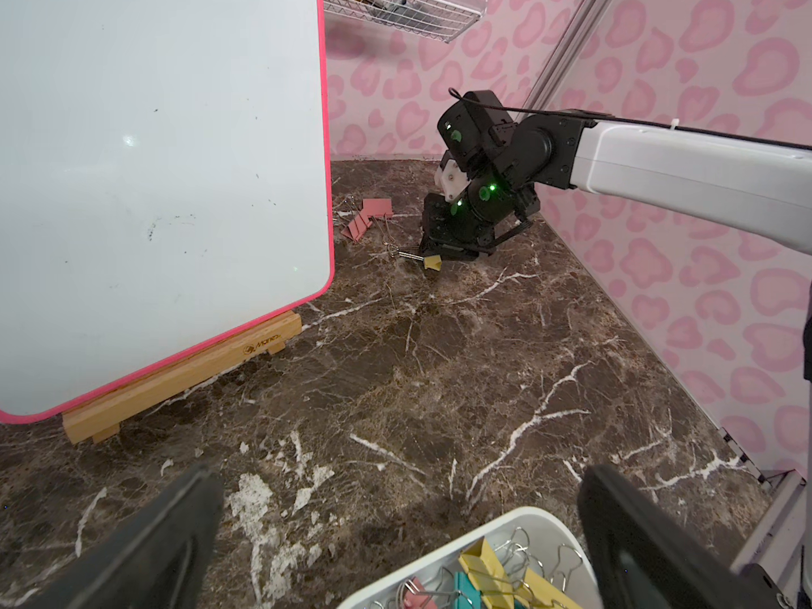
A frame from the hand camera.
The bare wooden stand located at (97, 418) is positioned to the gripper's left.
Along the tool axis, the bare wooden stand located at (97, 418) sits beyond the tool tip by 0.14 m.
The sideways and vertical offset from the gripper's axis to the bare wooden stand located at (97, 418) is 0.22 m to the left and 0.13 m down.
